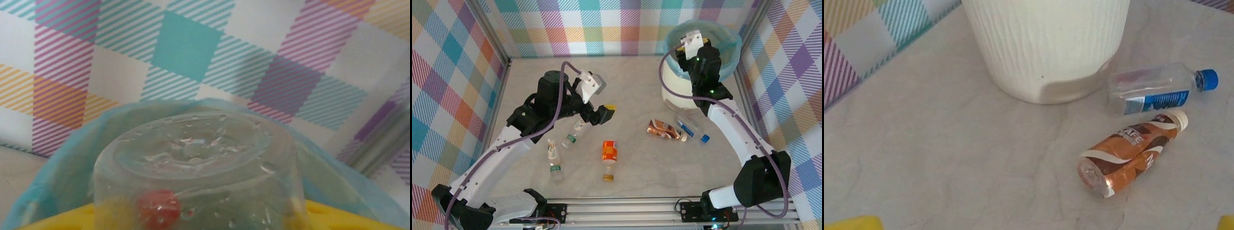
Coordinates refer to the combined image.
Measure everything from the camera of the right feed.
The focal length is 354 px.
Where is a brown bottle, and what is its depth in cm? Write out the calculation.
Position in the image: (1127, 155)
Opposite edges: (1123, 129), (1147, 168)
Size in the image = √((1147 − 1123)² + (168 − 129)²) = 46 px
Actual size ≈ 5.4 cm
Depth = focal length × actual size ÷ size in the image = 354 × 5.4 ÷ 46 = 41.6 cm
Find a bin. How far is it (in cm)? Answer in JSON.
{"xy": [1042, 19], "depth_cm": 39.7}
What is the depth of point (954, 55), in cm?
62.1
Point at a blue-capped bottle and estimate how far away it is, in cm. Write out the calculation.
Position in the image: (1159, 88)
Opposite edges: (1108, 94), (1217, 79)
Size in the image = √((1217 − 1108)² + (94 − 79)²) = 110 px
Actual size ≈ 16.0 cm
Depth = focal length × actual size ÷ size in the image = 354 × 16.0 ÷ 110 = 51.5 cm
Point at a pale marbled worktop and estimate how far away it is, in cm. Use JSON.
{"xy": [942, 182], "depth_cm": 46.4}
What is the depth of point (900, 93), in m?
0.571
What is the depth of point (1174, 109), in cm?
51.3
